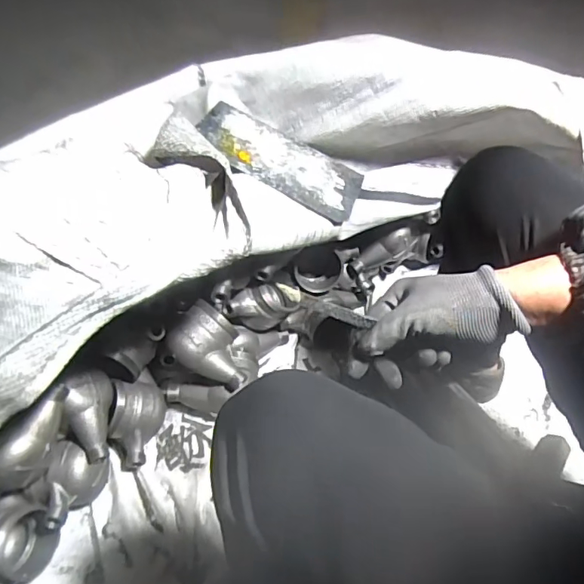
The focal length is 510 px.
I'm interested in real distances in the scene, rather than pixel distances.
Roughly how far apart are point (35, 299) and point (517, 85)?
57.7cm

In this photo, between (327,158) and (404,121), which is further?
(327,158)

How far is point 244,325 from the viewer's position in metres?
0.74

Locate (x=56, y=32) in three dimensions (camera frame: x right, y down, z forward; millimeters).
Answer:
(-568, -632, 1240)

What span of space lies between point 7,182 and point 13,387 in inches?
6.98

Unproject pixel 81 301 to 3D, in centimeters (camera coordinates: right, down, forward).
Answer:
(-18.0, 0.8, 44.7)

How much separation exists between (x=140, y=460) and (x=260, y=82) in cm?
52.8

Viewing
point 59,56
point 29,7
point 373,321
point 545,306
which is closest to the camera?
point 545,306

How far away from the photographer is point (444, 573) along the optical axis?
0.31 meters

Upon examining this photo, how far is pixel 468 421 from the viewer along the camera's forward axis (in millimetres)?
727

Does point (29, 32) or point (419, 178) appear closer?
point (419, 178)

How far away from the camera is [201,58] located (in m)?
1.39

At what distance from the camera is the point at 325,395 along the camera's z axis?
0.34 meters

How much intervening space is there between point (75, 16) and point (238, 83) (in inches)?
29.89

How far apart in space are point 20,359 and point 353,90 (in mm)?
488

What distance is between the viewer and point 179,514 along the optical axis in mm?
669

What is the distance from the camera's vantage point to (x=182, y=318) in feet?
2.25

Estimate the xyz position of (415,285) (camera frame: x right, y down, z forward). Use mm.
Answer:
(96, -5, 388)

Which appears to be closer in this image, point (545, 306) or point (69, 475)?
point (545, 306)

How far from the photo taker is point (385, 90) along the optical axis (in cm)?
62.4

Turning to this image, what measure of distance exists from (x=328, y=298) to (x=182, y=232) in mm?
270

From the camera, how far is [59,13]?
1.18 m

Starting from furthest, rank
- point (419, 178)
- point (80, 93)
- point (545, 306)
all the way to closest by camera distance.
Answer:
point (80, 93)
point (419, 178)
point (545, 306)
